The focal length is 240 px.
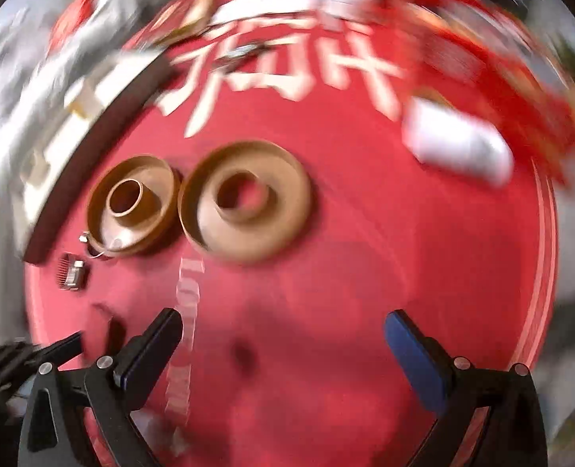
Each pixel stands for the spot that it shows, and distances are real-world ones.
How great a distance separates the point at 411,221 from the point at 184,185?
0.489 ft

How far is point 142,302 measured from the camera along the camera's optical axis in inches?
5.76

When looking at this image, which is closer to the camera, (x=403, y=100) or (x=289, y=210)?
(x=289, y=210)

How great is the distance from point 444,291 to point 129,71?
45.0 centimetres

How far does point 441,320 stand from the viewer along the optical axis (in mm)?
122

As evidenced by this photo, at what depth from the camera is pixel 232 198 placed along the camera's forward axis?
6.17 inches

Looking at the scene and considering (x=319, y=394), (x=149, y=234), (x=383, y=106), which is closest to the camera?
(x=319, y=394)

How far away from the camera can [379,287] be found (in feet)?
0.437

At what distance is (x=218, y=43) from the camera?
23.2cm

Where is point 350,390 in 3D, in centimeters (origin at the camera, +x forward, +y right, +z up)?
(11.7, 3.7, -9.1)

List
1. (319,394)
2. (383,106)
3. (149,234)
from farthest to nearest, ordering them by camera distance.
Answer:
1. (383,106)
2. (149,234)
3. (319,394)

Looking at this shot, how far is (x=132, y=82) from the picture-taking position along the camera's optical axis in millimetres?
180

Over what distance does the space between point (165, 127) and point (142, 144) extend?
0.027m

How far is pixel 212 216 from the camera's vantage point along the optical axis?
0.153 m

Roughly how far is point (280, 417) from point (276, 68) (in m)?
0.283

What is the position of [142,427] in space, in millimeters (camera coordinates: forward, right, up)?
(103, -98, -131)

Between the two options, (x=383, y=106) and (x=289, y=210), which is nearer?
(x=289, y=210)

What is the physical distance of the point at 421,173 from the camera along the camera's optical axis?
0.494 ft

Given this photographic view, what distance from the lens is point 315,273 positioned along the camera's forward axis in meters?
0.140

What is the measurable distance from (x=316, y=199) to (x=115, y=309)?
17.0 centimetres

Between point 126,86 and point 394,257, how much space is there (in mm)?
286

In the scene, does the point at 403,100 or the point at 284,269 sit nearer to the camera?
the point at 284,269

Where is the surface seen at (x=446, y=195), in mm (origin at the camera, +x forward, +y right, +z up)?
(144, 112, 27)
